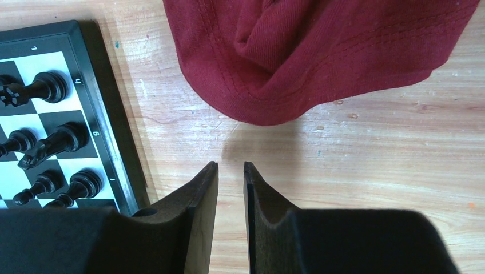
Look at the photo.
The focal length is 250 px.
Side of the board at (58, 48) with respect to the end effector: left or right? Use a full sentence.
In this image, the board at (58, 48) sits on the gripper's left.

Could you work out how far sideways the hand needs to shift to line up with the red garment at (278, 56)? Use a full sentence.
The side offset from the fingertips to the red garment at (278, 56) works out to 0.020 meters right.

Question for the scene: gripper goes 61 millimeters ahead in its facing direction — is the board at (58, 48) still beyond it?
No

